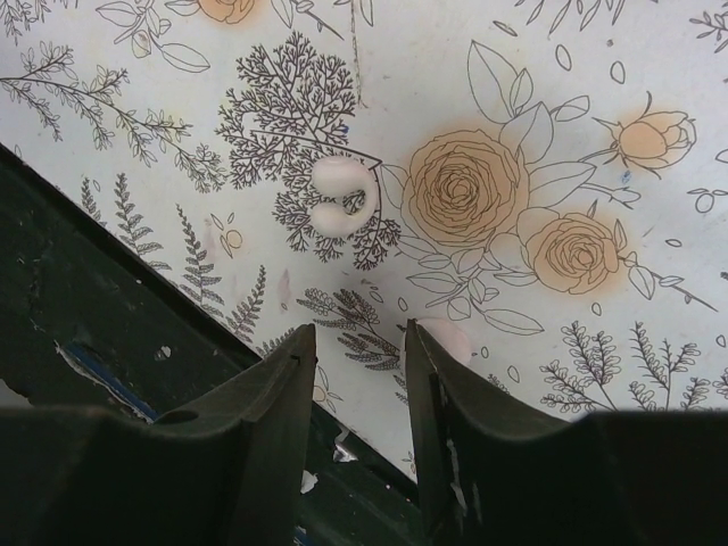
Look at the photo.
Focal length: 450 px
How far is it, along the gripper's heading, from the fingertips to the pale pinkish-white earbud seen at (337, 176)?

3.7 cm.

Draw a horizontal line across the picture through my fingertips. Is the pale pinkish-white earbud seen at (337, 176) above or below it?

Above.

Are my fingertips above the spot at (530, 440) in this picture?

Yes.

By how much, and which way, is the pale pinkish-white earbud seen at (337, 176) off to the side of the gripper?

0.8 cm left.

